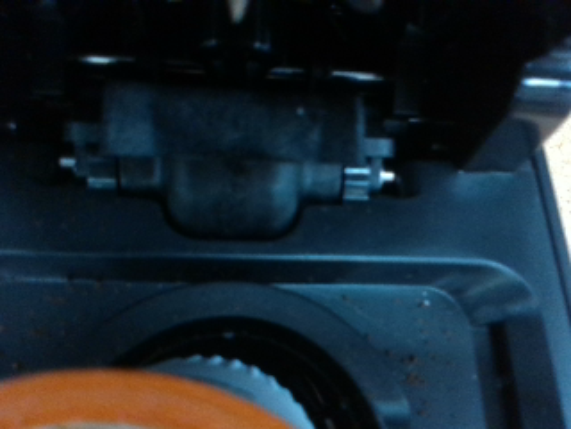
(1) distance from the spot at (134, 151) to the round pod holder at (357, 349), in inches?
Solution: 1.8 in
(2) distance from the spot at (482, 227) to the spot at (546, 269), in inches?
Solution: 0.5 in
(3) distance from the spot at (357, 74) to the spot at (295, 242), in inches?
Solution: 1.5 in
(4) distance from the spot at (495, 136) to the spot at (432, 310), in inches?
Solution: 1.3 in
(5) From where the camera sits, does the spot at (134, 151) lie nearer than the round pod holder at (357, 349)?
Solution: yep
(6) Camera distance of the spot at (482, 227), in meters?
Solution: 0.096 m
